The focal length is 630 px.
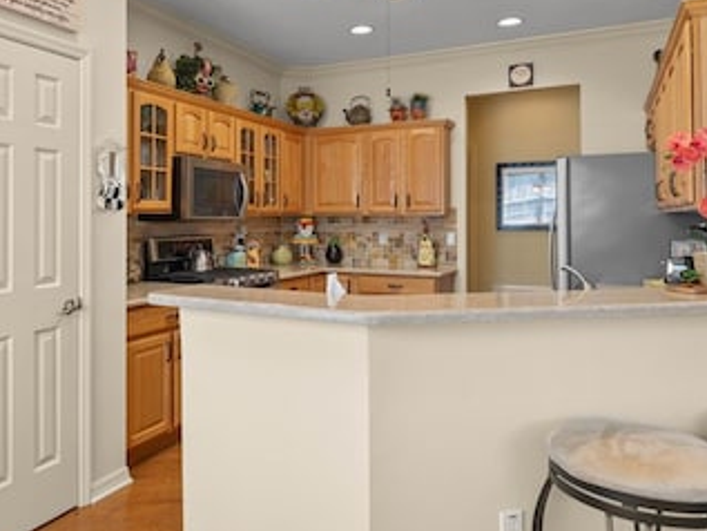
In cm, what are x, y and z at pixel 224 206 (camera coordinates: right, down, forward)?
(-96, -44, 445)

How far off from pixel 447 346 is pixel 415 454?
29cm

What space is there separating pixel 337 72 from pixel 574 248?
2.80 metres

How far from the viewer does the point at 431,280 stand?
5281 millimetres

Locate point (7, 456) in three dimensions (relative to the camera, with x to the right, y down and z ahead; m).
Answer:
(-1.36, 0.75, 2.35)

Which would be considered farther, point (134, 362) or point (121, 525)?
point (134, 362)

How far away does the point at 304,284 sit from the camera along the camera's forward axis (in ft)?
16.9

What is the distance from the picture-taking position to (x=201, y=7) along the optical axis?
403 cm

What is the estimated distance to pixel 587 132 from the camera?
5242 millimetres

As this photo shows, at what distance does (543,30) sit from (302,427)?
426 cm

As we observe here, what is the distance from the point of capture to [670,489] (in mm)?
1500

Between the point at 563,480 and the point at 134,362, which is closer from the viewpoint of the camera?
the point at 563,480

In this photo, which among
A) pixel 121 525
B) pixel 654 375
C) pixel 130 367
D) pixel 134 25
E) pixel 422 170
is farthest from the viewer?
pixel 422 170

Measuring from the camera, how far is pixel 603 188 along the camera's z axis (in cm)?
422

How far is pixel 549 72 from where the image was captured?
5.28 metres

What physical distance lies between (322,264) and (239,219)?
41.9 inches

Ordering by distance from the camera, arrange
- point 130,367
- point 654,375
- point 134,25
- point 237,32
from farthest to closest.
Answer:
point 237,32
point 134,25
point 130,367
point 654,375

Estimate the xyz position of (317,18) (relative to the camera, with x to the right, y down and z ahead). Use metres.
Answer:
(-0.27, -1.79, 4.40)

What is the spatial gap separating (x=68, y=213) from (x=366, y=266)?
366 cm

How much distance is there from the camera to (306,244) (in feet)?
19.7

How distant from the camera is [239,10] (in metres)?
4.10

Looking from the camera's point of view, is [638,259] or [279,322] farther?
[638,259]

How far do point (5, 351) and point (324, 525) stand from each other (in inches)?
56.4
